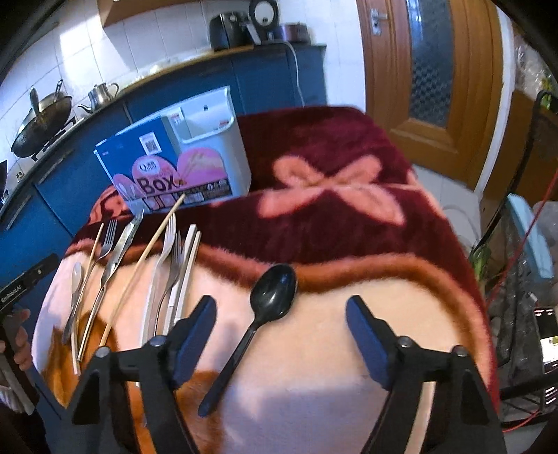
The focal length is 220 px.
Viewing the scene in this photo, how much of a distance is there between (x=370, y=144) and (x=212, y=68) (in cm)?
73.0

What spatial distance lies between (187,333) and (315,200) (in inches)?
6.38

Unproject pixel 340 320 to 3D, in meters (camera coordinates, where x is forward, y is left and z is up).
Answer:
(0.127, -0.039, -0.050)

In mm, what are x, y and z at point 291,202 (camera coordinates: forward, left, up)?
(205, -11, 38)

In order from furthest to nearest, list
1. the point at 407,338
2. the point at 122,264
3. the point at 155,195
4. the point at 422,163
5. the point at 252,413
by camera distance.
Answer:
1. the point at 422,163
2. the point at 155,195
3. the point at 122,264
4. the point at 252,413
5. the point at 407,338

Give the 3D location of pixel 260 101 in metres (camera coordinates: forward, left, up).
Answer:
(0.853, 0.090, 0.670)

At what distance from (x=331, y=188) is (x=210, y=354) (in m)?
0.183

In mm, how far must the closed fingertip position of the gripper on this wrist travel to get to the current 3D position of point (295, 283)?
16

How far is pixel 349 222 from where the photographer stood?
0.177 m

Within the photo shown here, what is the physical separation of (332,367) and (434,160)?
4.798 ft

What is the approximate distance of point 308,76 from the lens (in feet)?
3.287

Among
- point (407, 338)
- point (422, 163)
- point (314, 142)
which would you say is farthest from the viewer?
point (422, 163)

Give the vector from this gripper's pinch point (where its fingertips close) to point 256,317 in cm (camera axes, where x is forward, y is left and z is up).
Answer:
(0.1, 1.6, -1.1)

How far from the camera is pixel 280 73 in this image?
0.841 m

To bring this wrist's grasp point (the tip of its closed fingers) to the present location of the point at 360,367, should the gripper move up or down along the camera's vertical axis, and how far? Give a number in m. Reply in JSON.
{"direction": "down", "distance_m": 0.038}

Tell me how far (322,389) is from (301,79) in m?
1.352

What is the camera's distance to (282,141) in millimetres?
302

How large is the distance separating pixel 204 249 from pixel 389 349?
0.166 meters

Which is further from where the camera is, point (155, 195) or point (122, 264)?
point (155, 195)

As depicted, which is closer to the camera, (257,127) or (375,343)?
(375,343)

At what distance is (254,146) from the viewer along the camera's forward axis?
310mm

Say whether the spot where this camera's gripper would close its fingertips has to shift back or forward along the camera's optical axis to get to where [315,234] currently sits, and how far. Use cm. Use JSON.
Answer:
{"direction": "forward", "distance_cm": 4.6}

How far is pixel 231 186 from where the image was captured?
8.88 inches

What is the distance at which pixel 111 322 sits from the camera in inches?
5.82

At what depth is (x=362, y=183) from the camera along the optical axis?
0.781 feet

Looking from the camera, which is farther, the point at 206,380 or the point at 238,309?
the point at 238,309

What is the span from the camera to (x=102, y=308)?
16.0 cm
